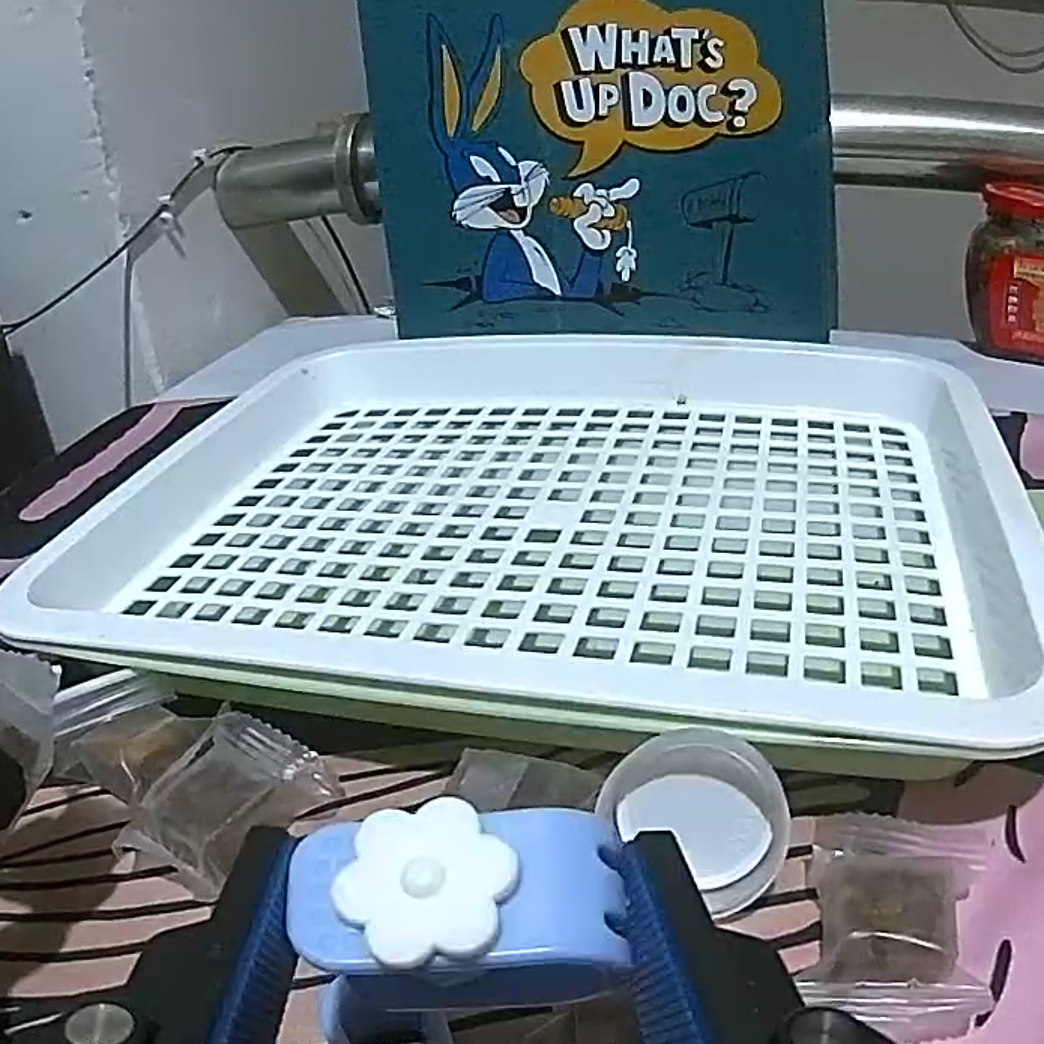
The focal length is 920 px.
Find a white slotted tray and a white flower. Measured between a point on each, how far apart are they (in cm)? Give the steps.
White slotted tray: pixel (685, 532), depth: about 29.9 cm
White flower: pixel (427, 884), depth: about 10.2 cm
Difference in the image plane: about 9.8 cm
Depth difference = 29.9 - 10.2 = 19.7 cm
Total distance = sqrt(difference in the image plane^2 + depth difference^2) = sqrt(9.8^2 + 19.7^2) = 22.0 cm
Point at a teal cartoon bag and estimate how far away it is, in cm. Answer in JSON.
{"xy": [594, 57], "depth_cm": 43.1}
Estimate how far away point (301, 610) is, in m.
0.286
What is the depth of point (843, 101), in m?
0.473
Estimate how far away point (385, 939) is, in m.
0.099
